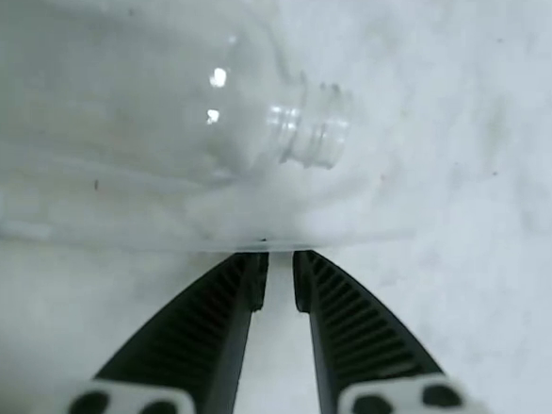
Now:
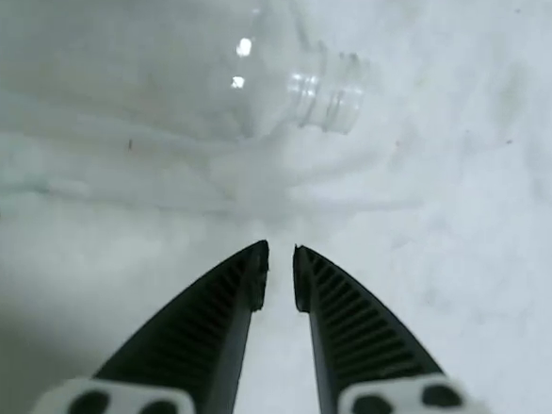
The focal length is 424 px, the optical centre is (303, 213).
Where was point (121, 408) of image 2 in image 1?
on the gripper
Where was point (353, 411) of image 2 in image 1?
on the gripper
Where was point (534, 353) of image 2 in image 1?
[533, 381]
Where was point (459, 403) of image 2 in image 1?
on the gripper
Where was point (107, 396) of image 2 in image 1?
on the gripper
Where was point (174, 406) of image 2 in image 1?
on the gripper
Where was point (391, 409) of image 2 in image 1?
on the gripper
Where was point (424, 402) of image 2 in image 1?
on the gripper
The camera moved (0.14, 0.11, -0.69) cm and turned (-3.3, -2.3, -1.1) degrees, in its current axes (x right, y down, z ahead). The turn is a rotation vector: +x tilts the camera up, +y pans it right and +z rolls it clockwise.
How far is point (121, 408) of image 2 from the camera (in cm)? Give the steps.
In image 1: it moves with the camera, so can't triangulate
Estimated depth ≈ 7.2 cm
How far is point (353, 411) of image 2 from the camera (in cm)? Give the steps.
In image 1: it moves with the camera, so can't triangulate
Estimated depth ≈ 7.5 cm
